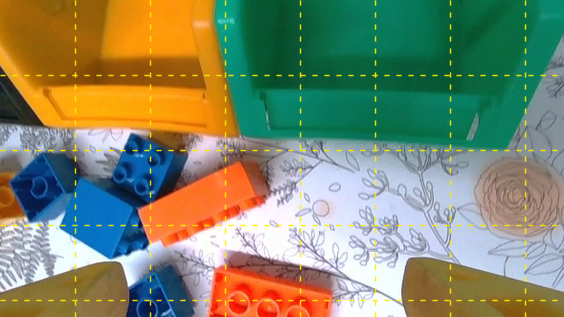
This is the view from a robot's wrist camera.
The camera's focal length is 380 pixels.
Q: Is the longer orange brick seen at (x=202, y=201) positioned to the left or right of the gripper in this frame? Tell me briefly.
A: Easy: left.
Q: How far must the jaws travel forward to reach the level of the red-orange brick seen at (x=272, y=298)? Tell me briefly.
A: 2.8 inches more.
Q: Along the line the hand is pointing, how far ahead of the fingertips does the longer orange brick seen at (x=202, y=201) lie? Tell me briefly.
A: Approx. 3.5 inches.
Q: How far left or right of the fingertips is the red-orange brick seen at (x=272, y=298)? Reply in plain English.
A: 0.2 inches right to line up with the red-orange brick seen at (x=272, y=298).
